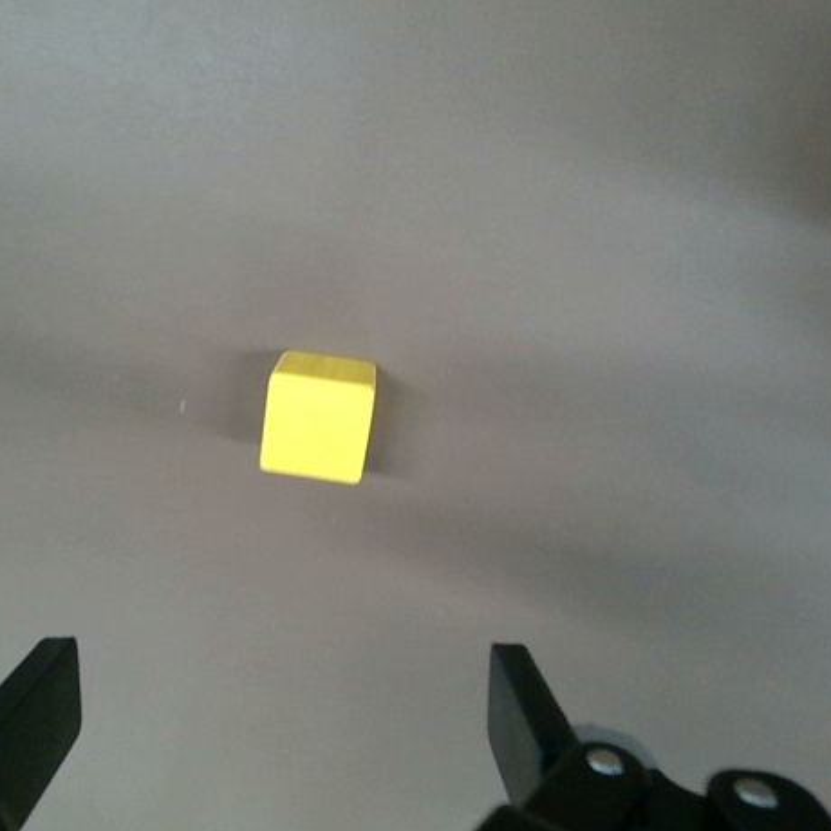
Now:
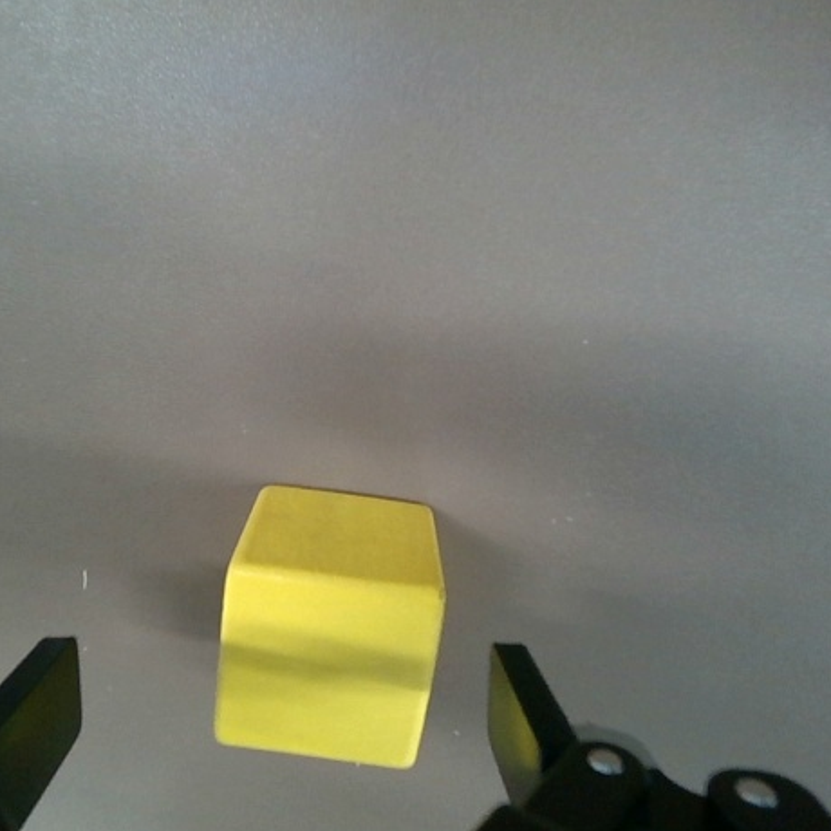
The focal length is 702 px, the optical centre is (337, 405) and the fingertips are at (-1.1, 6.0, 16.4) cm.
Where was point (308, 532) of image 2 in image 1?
[308, 365]
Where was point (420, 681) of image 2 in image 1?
[363, 434]
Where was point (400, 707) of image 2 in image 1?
[353, 448]
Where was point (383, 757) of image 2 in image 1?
[345, 476]
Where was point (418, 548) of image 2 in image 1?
[365, 373]
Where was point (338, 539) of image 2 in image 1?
[324, 368]
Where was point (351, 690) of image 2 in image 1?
[328, 440]
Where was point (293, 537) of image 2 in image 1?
[301, 366]
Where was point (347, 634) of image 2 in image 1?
[327, 410]
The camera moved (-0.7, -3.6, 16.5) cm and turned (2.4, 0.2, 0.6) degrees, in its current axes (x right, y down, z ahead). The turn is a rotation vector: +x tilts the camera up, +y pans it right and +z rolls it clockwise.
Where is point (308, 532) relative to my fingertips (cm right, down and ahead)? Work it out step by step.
Match in image 1: (308, 365)
Lens distortion: small
Without the rotation = (308, 365) rotated by (-2.4, -0.2, -0.6) degrees = (305, 395)
Parallax in y = 395 - 532 = -137 px
Pixels from centre = 395 - 405 = -10 px
Depth = (focal length × move down - pixels from centre × move ahead) / parallax = (702 × (-3.6) - (-10) × 16.5) / (-137) = (-2527.2 - (-165)) / (-137) = -2362.2 / (-137) = 17.2 cm
Right of the camera = (x - centre x) × depth / focal length = (308 - 337) × 17.2 / 702 = -0.7 cm
Down from the camera = (y - centre y) × depth / focal length = (532 - 405) × 17.2 / 702 = 3.1 cm
From the fingertips = (right, down, depth) - fingertips = (-0.7, 3.1, 17.2) - (-1.1, 6.0, 16.4) = (0.4, -2.9, 0.8) cm
Between the fingers? no
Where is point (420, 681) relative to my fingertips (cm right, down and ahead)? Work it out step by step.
Match in image 1: (363, 434)
Lens distortion: small
Without the rotation = (363, 434) rotated by (-2.4, -0.2, -0.6) degrees = (361, 463)
Parallax in y = 463 - 681 = -218 px
Pixels from centre = 463 - 405 = 58 px
Depth = (focal length × move down - pixels from centre × move ahead) / parallax = (702 × (-3.6) - 58 × 16.5) / (-218) = (-2527.2 - 957) / (-218) = -3484.2 / (-218) = 16.0 cm
Right of the camera = (x - centre x) × depth / focal length = (420 - 337) × 16.0 / 702 = 1.9 cm
Down from the camera = (y - centre y) × depth / focal length = (681 - 405) × 16.0 / 702 = 6.3 cm
From the fingertips = (right, down, depth) - fingertips = (1.9, 6.3, 16.0) - (-1.1, 6.0, 16.4) = (3.0, 0.3, -0.4) cm
Between the fingers? maybe
